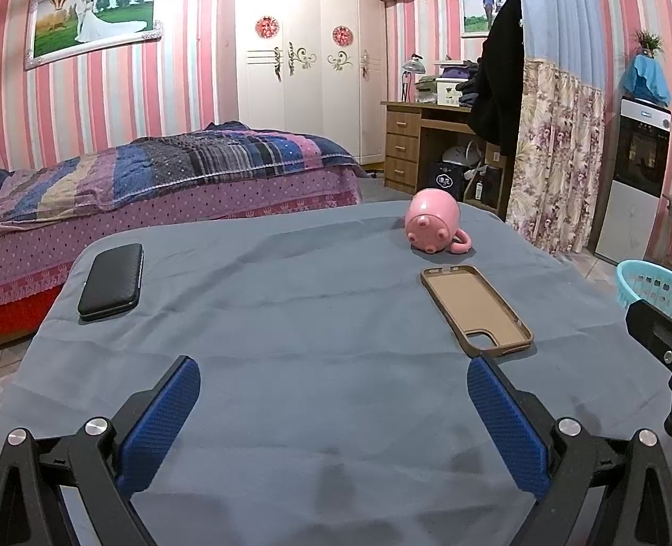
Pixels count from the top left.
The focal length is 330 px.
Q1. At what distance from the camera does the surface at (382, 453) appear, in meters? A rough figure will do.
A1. Depth: 0.19 meters.

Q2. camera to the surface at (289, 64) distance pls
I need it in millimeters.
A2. Close to 2321 millimeters.

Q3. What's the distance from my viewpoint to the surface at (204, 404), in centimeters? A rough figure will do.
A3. I'd estimate 22 centimeters.

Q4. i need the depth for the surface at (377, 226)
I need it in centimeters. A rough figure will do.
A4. Depth: 49 centimeters.

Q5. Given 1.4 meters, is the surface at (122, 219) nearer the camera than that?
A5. yes

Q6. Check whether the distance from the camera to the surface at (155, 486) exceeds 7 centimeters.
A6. yes

